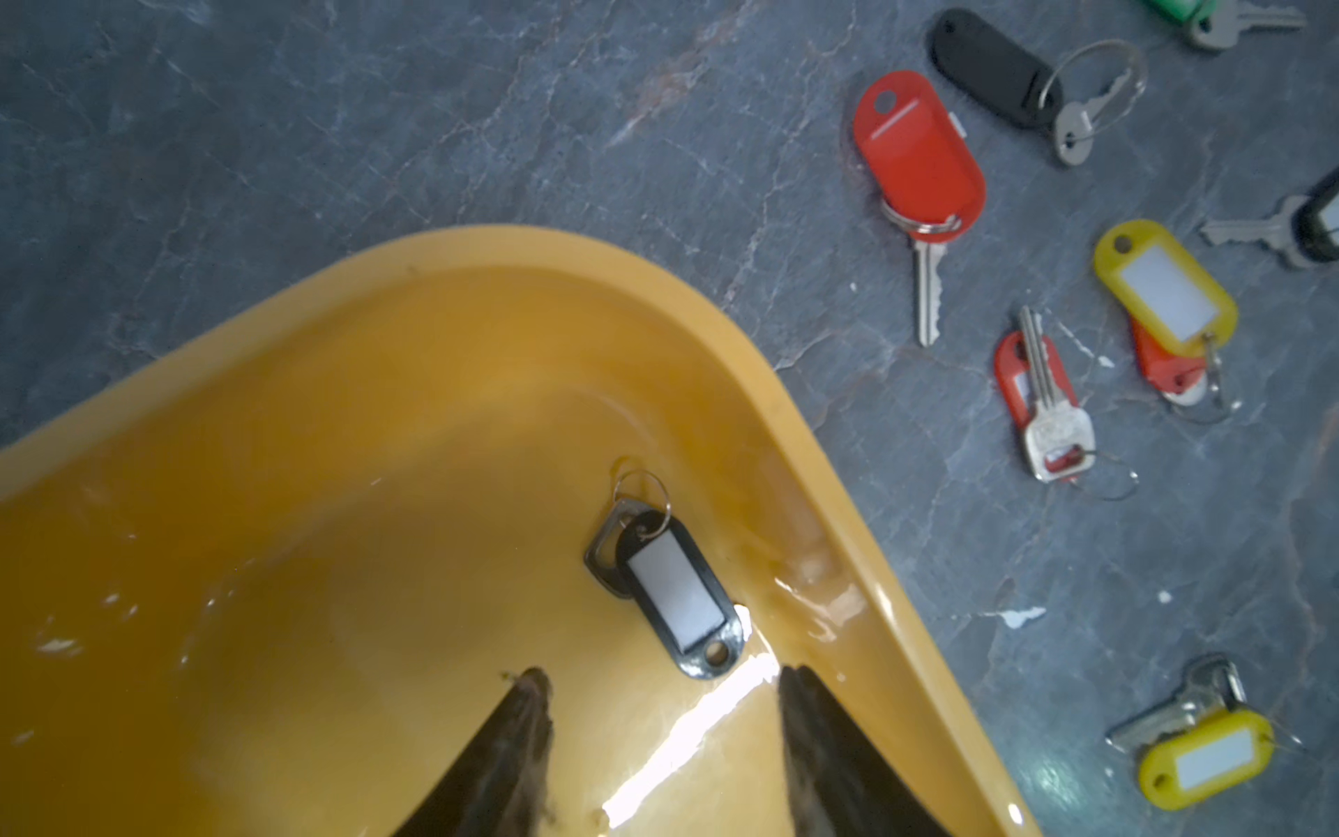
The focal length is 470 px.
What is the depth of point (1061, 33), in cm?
15.9
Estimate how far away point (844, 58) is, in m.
0.148
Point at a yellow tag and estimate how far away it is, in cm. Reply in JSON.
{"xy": [1155, 277], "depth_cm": 15.4}
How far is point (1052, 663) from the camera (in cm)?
15.4
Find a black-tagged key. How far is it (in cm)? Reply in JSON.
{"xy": [667, 573], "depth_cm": 13.0}
